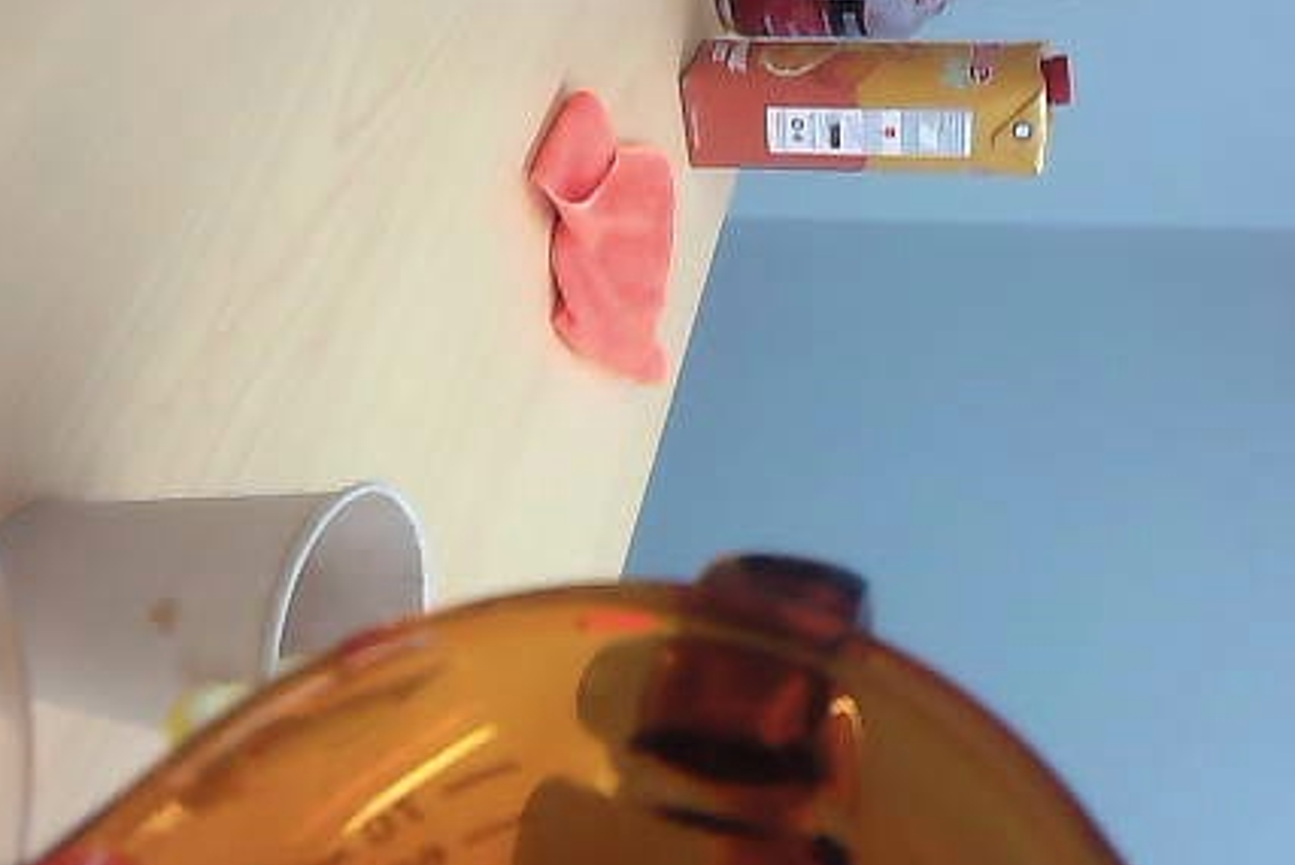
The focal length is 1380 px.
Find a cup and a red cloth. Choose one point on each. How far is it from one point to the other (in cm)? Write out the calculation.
Cup: at (147, 599), depth ≈ 33.1 cm
Red cloth: at (614, 189), depth ≈ 72.0 cm
Difference in the image plane ≈ 18.9 cm
Depth difference = 72.0 − 33.1 = 38.9 cm
Straight-line distance = √(difference in the image plane² + depth difference²) = √(18.9² + 38.9²) = 43.2 cm
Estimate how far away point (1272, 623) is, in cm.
191.3
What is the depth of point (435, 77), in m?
0.567
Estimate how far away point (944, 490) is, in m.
2.128
